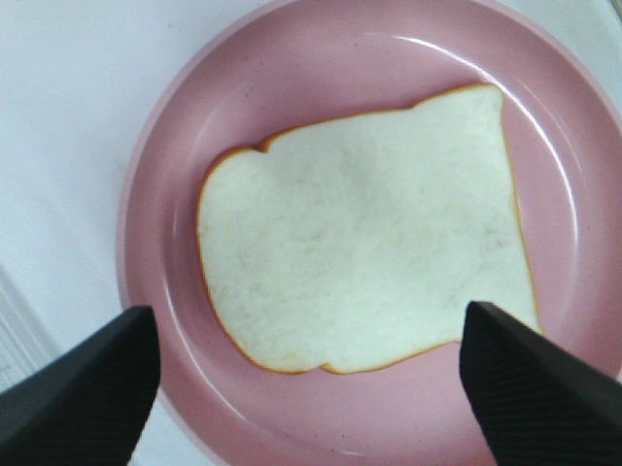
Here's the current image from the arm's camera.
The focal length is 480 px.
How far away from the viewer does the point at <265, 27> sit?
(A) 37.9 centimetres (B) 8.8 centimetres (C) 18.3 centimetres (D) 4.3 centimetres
(C) 18.3 centimetres
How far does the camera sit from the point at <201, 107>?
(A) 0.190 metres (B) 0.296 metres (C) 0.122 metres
(A) 0.190 metres
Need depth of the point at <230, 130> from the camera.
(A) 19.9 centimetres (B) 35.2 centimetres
(A) 19.9 centimetres
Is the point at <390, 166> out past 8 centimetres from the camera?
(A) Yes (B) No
(A) Yes
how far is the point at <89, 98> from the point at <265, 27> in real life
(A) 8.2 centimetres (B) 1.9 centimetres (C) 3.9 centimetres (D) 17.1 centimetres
(A) 8.2 centimetres
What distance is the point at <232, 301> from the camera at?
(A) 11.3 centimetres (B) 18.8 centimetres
(B) 18.8 centimetres
